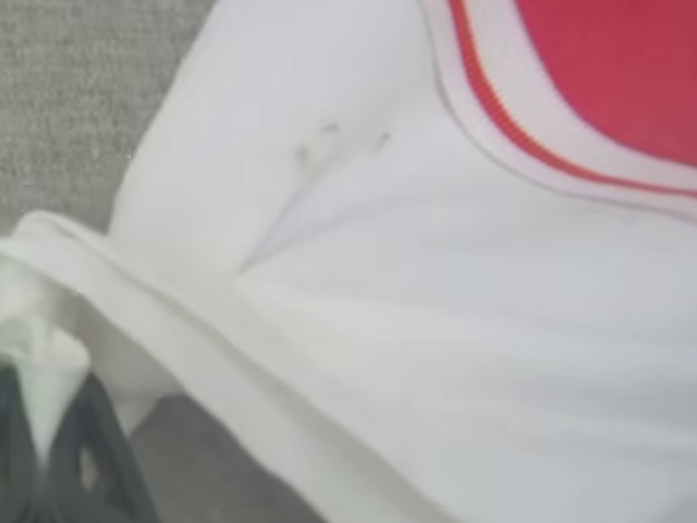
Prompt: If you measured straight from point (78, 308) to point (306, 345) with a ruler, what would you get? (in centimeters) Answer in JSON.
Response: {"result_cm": 2.9}

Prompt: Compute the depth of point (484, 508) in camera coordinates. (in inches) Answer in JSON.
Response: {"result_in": 4.1}

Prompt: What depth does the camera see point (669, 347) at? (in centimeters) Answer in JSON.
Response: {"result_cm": 12.3}

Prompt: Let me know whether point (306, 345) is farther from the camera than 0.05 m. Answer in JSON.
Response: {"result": true}

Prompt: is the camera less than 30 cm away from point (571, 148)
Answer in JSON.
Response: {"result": true}

